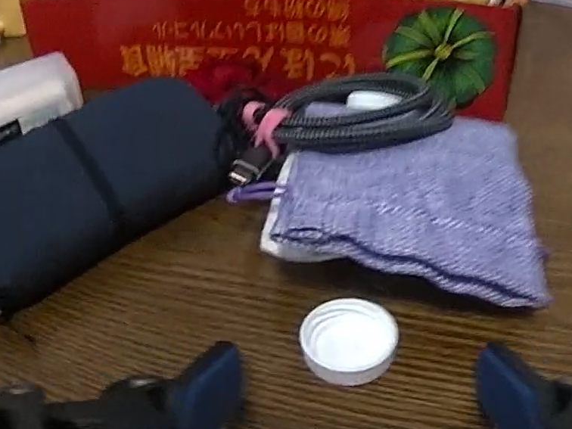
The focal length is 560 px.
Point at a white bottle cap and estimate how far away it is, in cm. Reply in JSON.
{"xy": [346, 337], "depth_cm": 17.6}
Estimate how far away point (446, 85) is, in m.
0.296
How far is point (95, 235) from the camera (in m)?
0.205
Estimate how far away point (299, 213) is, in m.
0.187
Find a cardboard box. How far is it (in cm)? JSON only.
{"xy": [174, 27], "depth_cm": 30.8}
